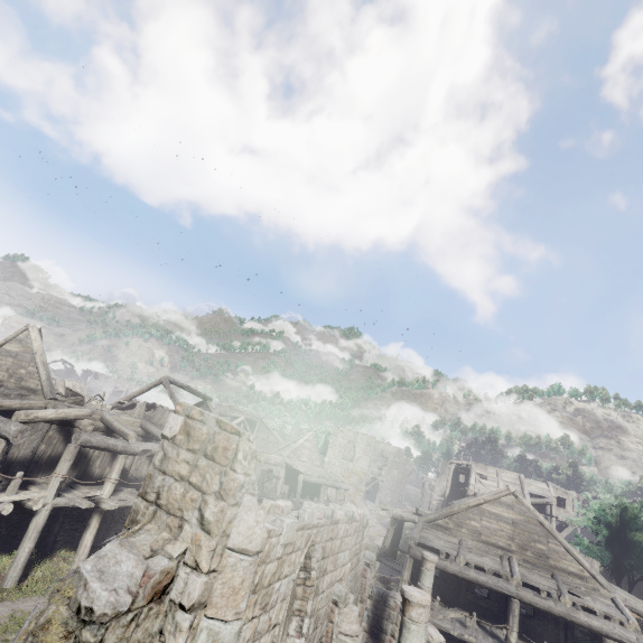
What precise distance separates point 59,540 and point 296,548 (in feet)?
45.0

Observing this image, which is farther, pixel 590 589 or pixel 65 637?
pixel 590 589

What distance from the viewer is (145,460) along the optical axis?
1877 cm

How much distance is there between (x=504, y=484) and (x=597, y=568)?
15118 mm

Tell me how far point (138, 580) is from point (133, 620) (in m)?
0.37

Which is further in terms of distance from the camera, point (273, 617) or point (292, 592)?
point (292, 592)

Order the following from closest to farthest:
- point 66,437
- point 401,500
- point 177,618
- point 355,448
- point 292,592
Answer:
point 177,618 < point 292,592 < point 66,437 < point 355,448 < point 401,500

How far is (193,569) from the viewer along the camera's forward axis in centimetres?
396

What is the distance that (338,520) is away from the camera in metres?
10.4

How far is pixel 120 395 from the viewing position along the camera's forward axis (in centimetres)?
7847

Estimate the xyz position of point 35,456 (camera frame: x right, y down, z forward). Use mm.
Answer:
(-11402, 5448, 14108)

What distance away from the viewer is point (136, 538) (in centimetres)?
406

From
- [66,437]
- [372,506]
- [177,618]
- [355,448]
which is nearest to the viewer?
[177,618]

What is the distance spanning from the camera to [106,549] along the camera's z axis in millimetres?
3574

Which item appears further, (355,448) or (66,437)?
(355,448)

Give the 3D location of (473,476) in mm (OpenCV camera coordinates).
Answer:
(15281, 15895, 36681)

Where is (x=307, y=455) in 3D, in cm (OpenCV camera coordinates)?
(-148, 1371, 3627)

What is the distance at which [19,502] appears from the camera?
12212 millimetres

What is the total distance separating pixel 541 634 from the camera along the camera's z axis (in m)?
16.6

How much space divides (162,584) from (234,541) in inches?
32.1

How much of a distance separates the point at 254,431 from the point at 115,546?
54.5 m

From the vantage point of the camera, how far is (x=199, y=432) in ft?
15.1

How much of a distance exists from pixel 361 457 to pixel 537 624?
33.8 m
